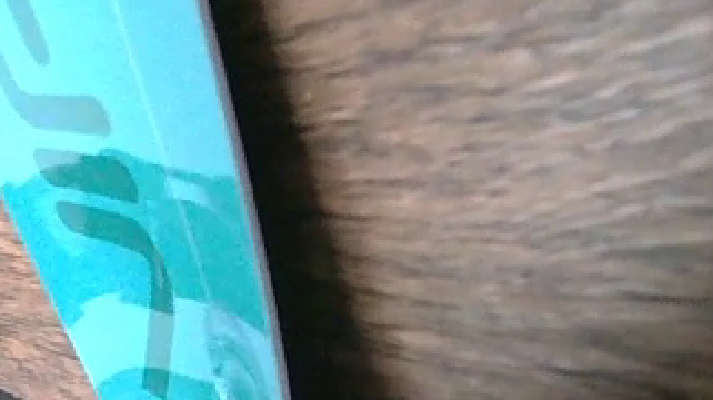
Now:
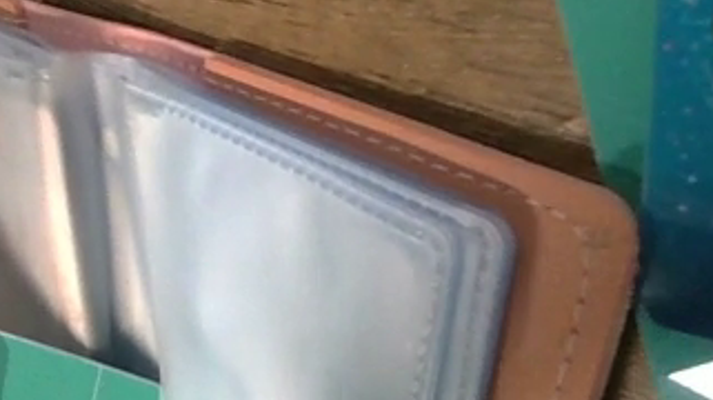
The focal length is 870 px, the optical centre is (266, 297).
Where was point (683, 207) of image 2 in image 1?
out of view
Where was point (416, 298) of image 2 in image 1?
out of view
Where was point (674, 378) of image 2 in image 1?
out of view
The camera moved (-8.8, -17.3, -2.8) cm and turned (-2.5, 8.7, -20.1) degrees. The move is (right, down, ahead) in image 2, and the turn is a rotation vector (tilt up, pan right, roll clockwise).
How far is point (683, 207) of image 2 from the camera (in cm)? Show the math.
In image 1: out of view, so can't triangulate
Depth ~ 6.8 cm
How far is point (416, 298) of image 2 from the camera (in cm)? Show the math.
In image 1: out of view, so can't triangulate
Depth ~ 8.7 cm
